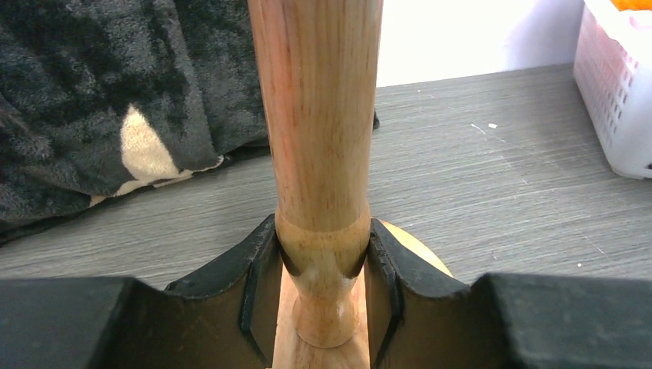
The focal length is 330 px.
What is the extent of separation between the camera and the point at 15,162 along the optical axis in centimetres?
18.6

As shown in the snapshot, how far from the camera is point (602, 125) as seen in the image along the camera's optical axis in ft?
0.955

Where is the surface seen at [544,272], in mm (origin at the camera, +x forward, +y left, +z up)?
(215, -143, -56)

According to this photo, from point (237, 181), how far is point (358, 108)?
0.223 m

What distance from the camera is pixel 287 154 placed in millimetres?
87

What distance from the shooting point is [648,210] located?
24.8cm

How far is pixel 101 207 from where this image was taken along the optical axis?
0.268 metres

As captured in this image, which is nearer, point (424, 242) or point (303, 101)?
point (303, 101)

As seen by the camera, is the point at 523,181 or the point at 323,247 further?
the point at 523,181

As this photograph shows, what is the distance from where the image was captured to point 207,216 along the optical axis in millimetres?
259

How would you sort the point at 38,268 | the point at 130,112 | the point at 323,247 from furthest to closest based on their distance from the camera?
the point at 38,268
the point at 130,112
the point at 323,247

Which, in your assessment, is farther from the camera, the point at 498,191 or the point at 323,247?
the point at 498,191

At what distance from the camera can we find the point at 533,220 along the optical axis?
246 millimetres

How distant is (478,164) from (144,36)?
268 mm

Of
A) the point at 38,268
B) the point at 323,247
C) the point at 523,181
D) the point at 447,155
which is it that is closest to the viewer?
the point at 323,247

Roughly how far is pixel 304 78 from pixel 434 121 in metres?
0.298

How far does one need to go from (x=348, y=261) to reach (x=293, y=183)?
0.027m

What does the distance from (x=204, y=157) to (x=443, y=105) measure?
25.7cm

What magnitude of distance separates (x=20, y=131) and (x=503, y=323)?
0.762ft

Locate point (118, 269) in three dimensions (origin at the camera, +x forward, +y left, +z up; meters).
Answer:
(0.226, 0.142, -0.057)

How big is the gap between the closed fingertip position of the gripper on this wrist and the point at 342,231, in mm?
47

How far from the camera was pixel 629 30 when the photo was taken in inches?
9.08

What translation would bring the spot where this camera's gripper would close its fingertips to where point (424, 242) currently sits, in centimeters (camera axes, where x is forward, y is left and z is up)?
(8.6, -7.2, -2.2)

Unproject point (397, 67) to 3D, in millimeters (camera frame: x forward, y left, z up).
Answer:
(413, -89, 149)

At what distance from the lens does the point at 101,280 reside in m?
0.035

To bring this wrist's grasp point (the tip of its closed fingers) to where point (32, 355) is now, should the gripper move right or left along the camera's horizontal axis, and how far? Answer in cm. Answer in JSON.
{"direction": "left", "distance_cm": 2.4}

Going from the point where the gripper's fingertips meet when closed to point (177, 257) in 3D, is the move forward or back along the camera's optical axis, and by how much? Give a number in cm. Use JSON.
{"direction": "forward", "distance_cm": 8.3}
